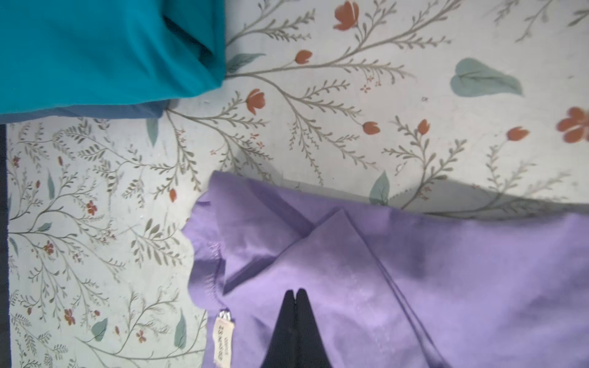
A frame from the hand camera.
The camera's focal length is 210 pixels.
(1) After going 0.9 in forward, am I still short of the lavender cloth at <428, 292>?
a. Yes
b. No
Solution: b
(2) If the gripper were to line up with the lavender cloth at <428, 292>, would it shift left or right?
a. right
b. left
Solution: a
